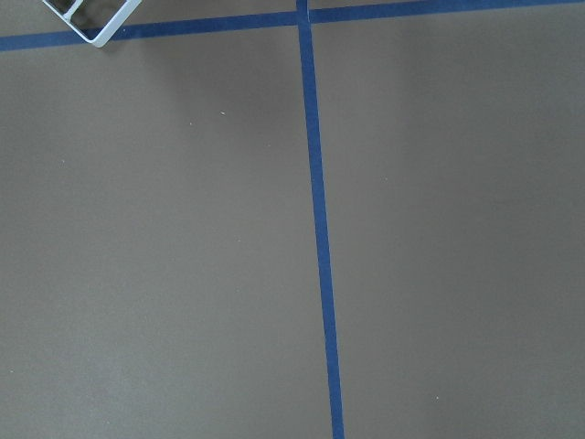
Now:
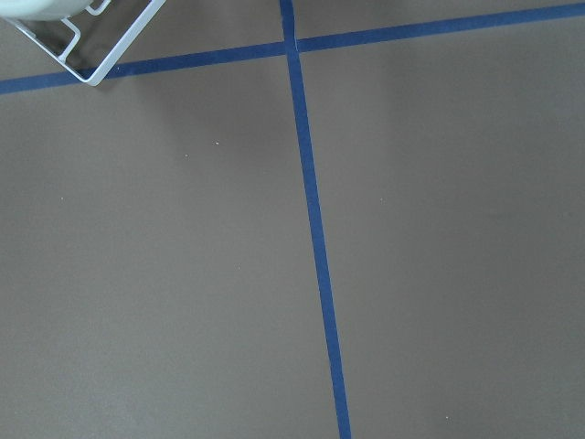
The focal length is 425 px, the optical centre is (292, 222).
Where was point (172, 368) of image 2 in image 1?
[168, 336]
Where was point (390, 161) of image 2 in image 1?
[397, 141]
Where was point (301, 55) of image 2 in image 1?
[313, 26]
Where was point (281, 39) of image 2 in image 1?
[294, 9]
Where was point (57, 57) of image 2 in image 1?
[62, 15]
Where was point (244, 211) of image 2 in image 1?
[247, 184]
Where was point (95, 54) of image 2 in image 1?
[101, 14]
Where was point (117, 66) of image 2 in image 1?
[123, 27]
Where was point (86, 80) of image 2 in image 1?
[91, 40]
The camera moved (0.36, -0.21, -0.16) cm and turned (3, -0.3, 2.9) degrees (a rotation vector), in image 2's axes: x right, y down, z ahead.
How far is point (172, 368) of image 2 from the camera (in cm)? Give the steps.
Same point in image 1: (168, 336)
Lens distortion: small
With the camera's turn undone = (168, 336) rotated by (-3, 0.3, -2.9) degrees = (175, 366)
Parallax in x = 175 - 172 = 3 px, too small to triangulate
Depth ≈ 34.7 cm
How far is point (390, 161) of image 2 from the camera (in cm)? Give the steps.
Same point in image 1: (397, 141)
Lens distortion: small
With the camera's turn undone = (397, 141) rotated by (-3, 0.3, -2.9) degrees = (395, 159)
Parallax in x = 395 - 390 = 5 px, too small to triangulate
Depth ≈ 33.7 cm
